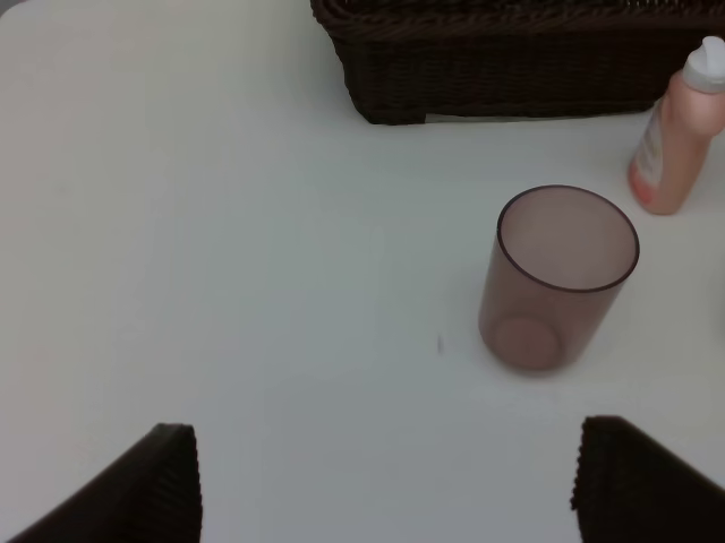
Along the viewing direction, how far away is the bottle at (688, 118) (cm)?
Close to 41.9cm.
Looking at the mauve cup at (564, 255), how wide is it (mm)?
Around 63mm, I'd say.
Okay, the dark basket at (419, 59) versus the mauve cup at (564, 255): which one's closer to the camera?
The mauve cup is closest.
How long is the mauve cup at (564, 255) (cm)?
Roughly 10.2cm at its longest.
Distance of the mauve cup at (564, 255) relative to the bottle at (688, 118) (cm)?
My estimate is 12.8cm.
